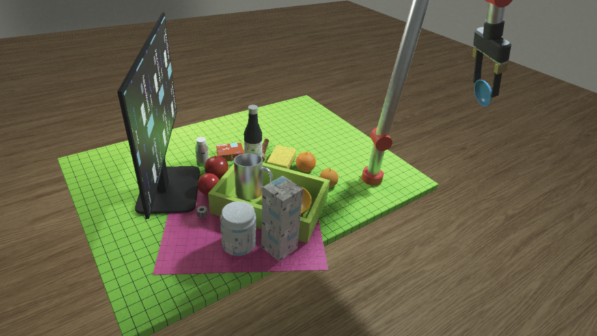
Which of the box near column 229, row 150 and point column 522, row 270 is the camera farther from?
point column 522, row 270
Could you estimate how far the ball near column 207, row 183 is from the camera? I need it in inches.
45.5 inches
Can you measure the box near column 229, row 150 to the gear near column 201, row 212? I need it in inches.
12.2 inches
